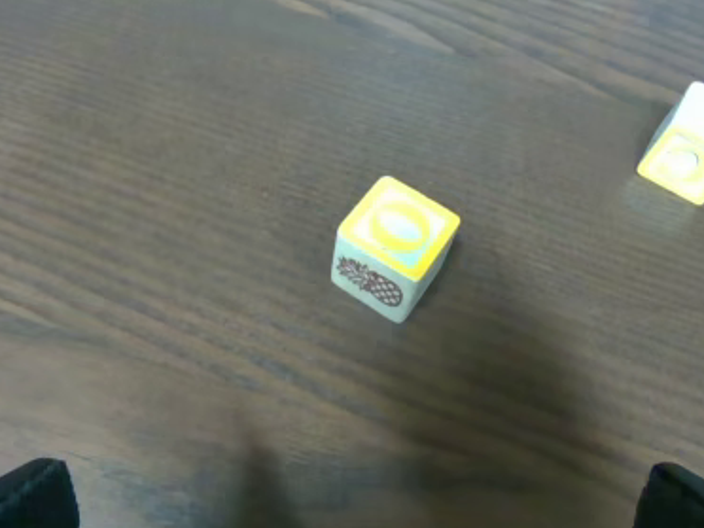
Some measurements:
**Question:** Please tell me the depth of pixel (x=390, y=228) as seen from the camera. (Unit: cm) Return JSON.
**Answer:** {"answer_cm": 19}

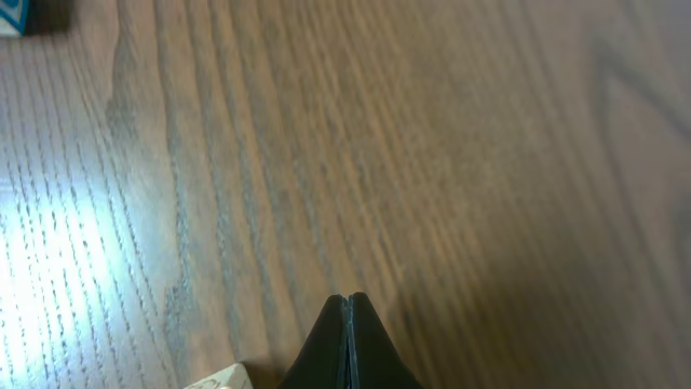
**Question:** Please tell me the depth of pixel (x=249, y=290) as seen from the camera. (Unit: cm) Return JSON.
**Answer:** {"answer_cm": 13}

